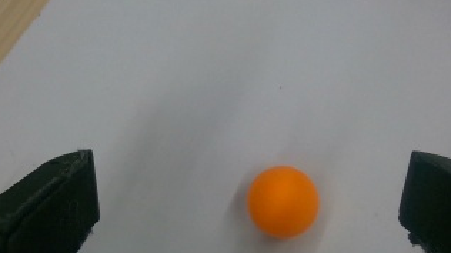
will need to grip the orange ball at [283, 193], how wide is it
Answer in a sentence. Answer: The width across the orange ball at [283, 193] works out to 3.8 cm.
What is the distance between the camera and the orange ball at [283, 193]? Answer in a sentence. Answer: From the lens, the orange ball at [283, 193] is about 16.1 cm away.
